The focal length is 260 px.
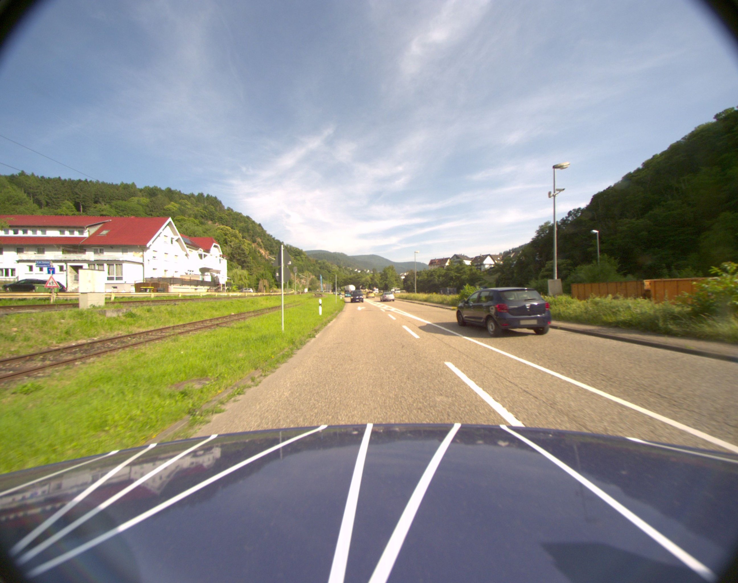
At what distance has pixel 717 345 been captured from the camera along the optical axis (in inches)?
230

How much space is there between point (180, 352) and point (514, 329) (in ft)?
30.1

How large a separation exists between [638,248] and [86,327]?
101 m

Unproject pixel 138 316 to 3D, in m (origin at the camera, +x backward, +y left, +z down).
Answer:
(-11.95, 10.69, 1.04)

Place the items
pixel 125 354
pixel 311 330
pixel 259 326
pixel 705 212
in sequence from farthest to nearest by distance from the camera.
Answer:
pixel 705 212, pixel 259 326, pixel 311 330, pixel 125 354

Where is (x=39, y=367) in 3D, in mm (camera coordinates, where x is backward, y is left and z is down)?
(-5965, 7619, 1678)

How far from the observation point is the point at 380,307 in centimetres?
2826

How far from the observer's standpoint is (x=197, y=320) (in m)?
14.5

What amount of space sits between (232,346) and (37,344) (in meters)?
5.38

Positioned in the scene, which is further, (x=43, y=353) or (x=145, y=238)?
(x=145, y=238)

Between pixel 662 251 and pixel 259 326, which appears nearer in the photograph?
pixel 259 326

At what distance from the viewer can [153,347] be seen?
8.07 m

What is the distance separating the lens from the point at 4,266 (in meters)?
34.3

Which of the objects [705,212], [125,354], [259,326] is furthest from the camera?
[705,212]

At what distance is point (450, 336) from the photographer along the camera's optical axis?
354 inches

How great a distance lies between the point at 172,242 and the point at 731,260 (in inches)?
4171

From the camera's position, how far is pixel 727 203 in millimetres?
58200

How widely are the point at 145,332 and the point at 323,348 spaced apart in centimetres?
825

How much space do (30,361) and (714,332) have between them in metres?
16.4

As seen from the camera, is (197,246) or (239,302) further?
(197,246)

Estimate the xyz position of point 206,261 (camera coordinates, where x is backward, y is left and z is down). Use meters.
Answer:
(-49.42, 31.22, -6.35)

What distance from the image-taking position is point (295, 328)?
36.6ft

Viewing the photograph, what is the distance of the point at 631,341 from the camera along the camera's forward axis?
6.70m
